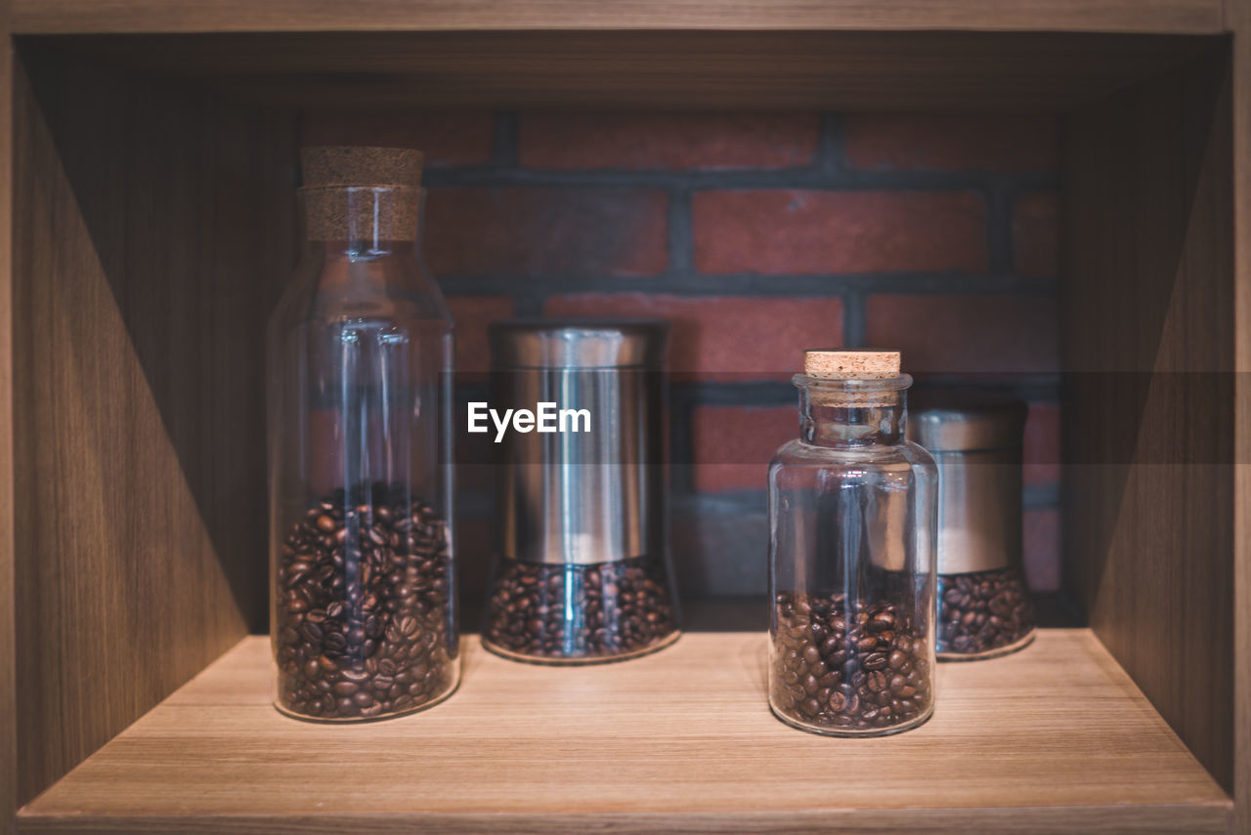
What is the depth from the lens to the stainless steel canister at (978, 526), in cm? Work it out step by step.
Opposite edges: (964, 395), (976, 658)
Real span parallel to the image plane ≈ 19.1 cm
Span in pixels = √((976 − 964)² + (658 − 395)²) = 263 px
Focal length ≈ 1020 px
Depth = focal length × real span ÷ span in pixels = 1020 × 19.1 ÷ 263 = 74.1 cm
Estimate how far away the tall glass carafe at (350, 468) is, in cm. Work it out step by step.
Opposite edges: (357, 147), (364, 721)
Real span parallel to the image plane ≈ 37.2 cm
Span in pixels = √((364 − 357)² + (721 − 147)²) = 574 px
Depth = focal length × real span ÷ span in pixels = 1020 × 37.2 ÷ 574 = 66.1 cm
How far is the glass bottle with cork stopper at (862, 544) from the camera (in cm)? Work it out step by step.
Opposite edges: (853, 351), (853, 735)
Real span parallel to the image plane ≈ 24.3 cm
Span in pixels = 735 − 351 = 384 px
Depth = focal length × real span ÷ span in pixels = 1020 × 24.3 ÷ 384 = 64.5 cm
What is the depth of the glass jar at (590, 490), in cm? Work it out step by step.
Opposite edges: (578, 320), (580, 663)
Real span parallel to the image plane ≈ 24.8 cm
Span in pixels = √((580 − 578)² + (663 − 320)²) = 343 px
Depth = focal length × real span ÷ span in pixels = 1020 × 24.8 ÷ 343 = 73.7 cm
